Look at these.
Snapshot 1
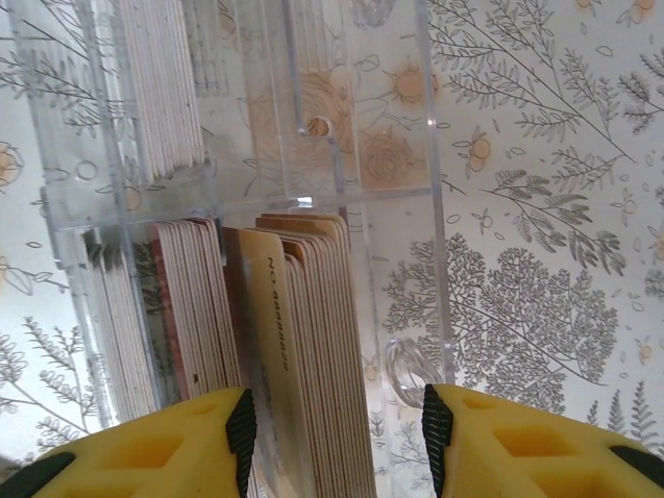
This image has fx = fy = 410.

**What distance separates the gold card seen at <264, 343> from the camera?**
Approx. 4.0 in

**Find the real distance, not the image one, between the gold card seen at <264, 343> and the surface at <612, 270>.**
Approx. 8.9 in

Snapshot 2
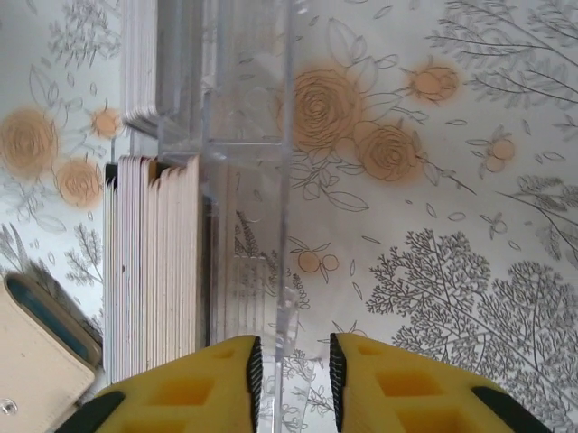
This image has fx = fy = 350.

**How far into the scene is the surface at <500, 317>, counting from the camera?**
Approx. 6.6 in

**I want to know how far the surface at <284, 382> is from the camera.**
Approx. 7.4 in

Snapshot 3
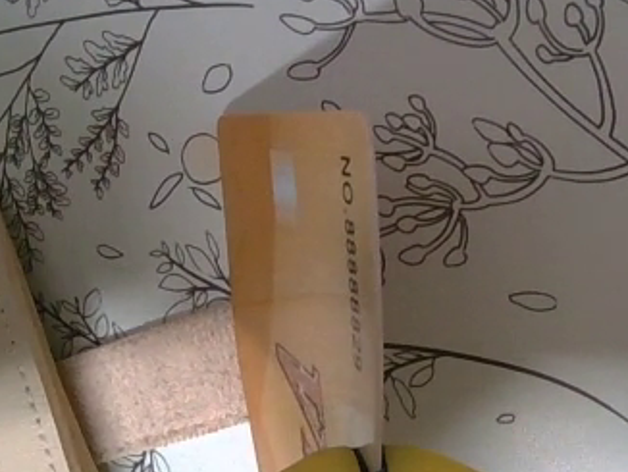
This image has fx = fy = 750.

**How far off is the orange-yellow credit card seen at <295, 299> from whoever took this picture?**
Approx. 4.2 in

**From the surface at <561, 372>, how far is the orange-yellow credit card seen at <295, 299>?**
Approx. 1.6 in

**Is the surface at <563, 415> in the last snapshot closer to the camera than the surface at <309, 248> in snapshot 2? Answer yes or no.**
Yes

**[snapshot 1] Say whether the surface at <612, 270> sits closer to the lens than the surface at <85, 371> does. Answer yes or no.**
No

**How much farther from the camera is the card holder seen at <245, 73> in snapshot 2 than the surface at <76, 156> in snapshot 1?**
1.2 in

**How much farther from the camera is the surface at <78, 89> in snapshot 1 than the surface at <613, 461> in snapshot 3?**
1.5 in

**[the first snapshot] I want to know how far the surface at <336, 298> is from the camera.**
Approx. 3.7 in

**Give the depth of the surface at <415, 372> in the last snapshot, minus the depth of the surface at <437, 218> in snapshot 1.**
-3.0 in

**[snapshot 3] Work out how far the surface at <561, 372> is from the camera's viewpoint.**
Approx. 4.4 in

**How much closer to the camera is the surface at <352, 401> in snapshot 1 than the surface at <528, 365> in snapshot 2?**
2.7 in

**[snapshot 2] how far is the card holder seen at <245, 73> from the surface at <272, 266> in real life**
Approx. 4.0 in

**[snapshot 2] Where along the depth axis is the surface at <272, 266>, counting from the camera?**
Approx. 7.2 in

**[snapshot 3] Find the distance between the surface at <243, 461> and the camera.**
Approx. 5.5 in

